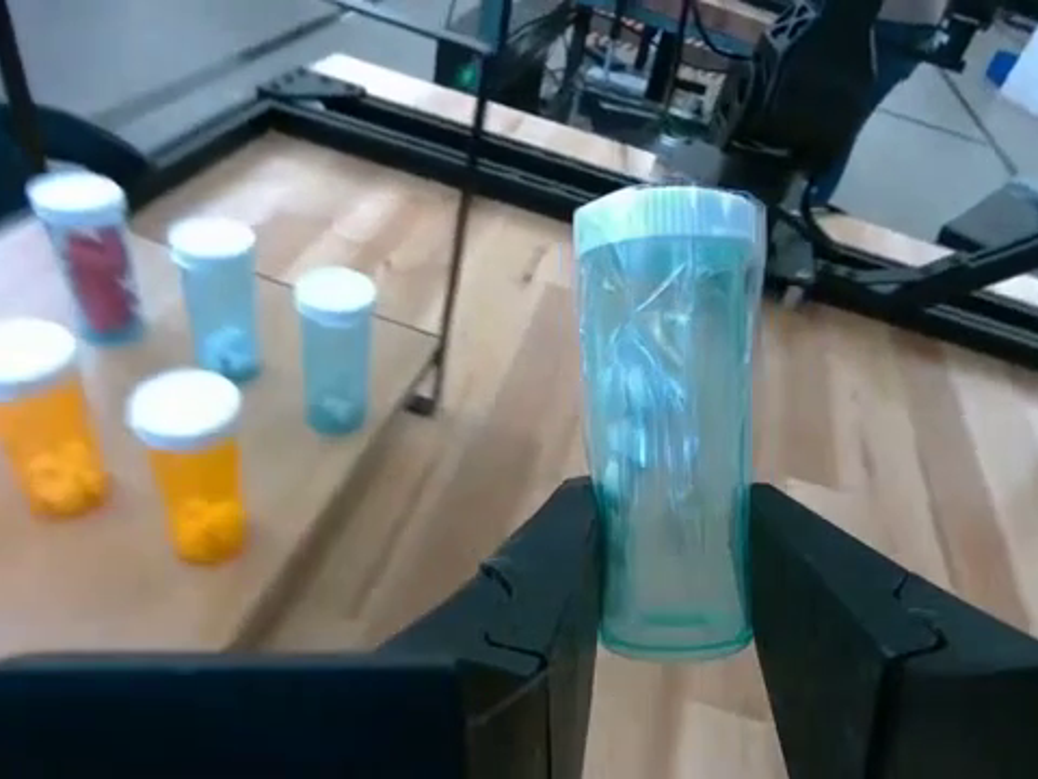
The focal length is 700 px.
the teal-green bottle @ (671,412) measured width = 24mm.
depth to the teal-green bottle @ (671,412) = 96mm.
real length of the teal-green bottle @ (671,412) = 64mm.
